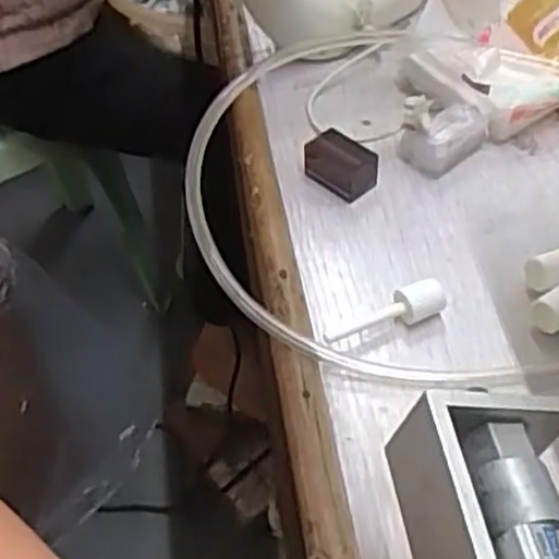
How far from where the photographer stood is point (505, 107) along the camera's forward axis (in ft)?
1.580

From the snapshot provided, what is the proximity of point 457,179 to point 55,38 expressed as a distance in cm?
56.3

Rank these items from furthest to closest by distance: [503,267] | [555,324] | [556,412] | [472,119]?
[472,119] → [503,267] → [555,324] → [556,412]

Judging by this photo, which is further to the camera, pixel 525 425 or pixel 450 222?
pixel 450 222

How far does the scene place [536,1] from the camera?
500 mm

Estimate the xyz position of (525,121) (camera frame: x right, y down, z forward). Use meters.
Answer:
(0.151, -0.097, 0.494)

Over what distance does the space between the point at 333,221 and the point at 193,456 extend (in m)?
0.720

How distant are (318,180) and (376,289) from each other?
0.288ft

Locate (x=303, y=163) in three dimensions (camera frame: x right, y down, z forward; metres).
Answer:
(0.015, -0.069, 0.485)

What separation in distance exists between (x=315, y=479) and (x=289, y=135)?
0.788 ft

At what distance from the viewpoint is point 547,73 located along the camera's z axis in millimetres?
502

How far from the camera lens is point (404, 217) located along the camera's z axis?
0.460 m

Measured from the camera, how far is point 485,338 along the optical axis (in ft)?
1.344

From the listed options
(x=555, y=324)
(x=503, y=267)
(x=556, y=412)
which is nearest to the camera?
(x=556, y=412)

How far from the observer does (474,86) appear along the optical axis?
0.476 meters

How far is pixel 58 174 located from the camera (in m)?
1.395

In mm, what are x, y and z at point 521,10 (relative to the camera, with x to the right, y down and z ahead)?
(153, -170, 508)

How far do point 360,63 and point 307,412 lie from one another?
28.4cm

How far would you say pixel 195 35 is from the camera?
3.071 ft

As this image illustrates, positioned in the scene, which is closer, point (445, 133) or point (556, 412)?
point (556, 412)

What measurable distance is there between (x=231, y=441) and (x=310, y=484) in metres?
0.778

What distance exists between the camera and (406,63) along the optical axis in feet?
1.735
